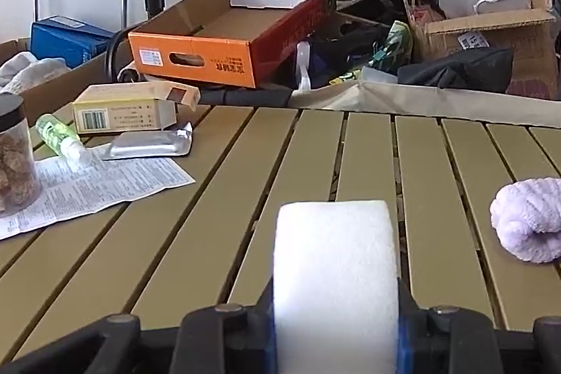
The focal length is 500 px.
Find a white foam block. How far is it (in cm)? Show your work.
Location: (336, 262)
Edges: (273, 301), (396, 299)
Size in the image = √((396 - 273)² + (301 - 299)²) = 123 px
Real size ≈ 2.9 cm
Depth = focal length · real size / size in the image = 500 · 2.9 / 123 = 11.8 cm
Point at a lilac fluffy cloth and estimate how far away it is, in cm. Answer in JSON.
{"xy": [546, 220], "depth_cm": 33.7}
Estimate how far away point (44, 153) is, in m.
0.50
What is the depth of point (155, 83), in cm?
60.2
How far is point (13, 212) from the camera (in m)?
0.39
